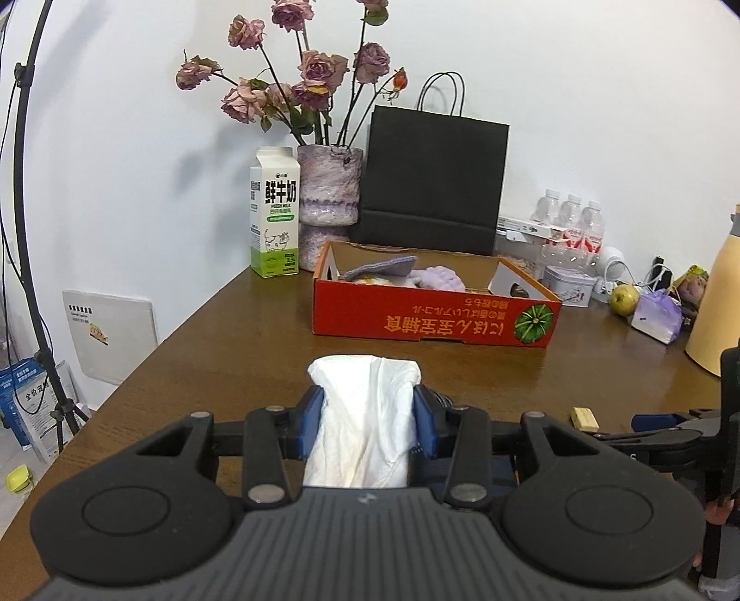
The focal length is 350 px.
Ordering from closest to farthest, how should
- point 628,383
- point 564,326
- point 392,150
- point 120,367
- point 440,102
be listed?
point 628,383 → point 564,326 → point 392,150 → point 440,102 → point 120,367

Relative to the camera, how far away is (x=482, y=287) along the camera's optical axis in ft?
2.10

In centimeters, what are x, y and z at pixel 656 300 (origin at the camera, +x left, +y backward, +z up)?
(-56.3, -50.1, 1.6)

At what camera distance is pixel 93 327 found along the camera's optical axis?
33.28 inches

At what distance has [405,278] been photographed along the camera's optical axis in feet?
1.67

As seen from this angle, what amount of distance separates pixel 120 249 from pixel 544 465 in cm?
102.1

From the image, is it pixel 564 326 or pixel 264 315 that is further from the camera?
pixel 564 326

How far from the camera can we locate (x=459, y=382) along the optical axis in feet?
1.15

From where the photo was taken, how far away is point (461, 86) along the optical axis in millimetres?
603

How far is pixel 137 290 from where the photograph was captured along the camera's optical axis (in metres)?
0.81

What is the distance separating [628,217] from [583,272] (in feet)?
0.75

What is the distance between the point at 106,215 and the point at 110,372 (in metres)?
0.53

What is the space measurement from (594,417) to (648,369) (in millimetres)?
213

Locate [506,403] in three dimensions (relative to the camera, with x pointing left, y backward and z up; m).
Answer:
(-0.139, -0.320, -0.096)

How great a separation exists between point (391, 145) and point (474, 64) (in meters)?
0.30

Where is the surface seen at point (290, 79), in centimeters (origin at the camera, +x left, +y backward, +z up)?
(16.7, -60.9, 49.0)

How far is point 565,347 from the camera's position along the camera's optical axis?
447 mm

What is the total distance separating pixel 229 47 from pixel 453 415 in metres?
0.86

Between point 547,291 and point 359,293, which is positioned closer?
point 359,293

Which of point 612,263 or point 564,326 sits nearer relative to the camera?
point 564,326

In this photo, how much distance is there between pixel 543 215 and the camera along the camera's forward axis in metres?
0.68

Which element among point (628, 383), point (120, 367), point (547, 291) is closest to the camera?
point (628, 383)

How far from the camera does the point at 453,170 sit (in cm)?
57.4
